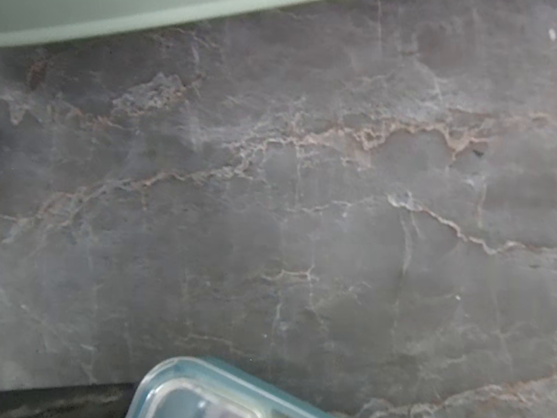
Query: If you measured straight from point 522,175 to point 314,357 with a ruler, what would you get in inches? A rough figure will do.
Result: Approx. 3 inches
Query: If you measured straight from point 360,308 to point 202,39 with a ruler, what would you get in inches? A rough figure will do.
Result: Approx. 3 inches
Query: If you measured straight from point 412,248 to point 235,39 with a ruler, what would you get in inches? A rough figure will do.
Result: Approx. 3 inches
